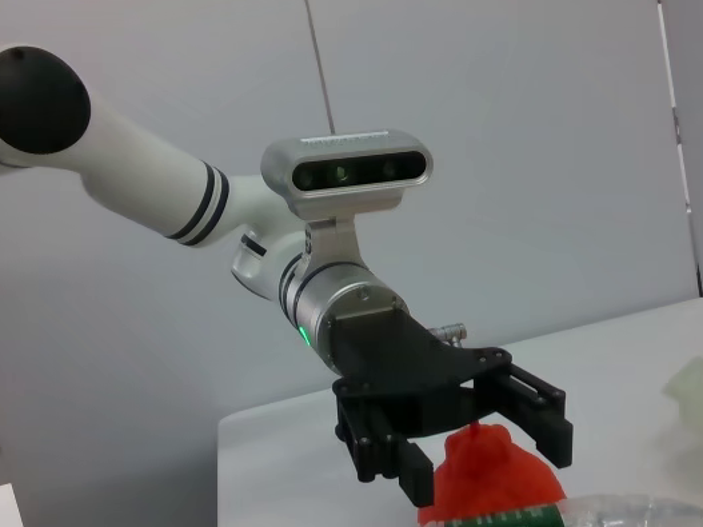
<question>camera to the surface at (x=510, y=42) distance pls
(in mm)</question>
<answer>Estimated at 907 mm.</answer>
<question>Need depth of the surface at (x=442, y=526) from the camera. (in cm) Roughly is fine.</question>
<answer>38 cm or so.</answer>
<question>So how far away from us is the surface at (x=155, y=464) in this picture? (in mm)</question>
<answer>Somewhere near 878 mm.</answer>
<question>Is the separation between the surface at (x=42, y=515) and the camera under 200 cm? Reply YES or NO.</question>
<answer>YES</answer>
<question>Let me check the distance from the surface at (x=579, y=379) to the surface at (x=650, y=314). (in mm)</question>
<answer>It's about 234 mm.</answer>
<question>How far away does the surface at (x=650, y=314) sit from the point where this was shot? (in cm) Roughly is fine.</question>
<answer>The surface at (x=650, y=314) sits about 94 cm away.</answer>
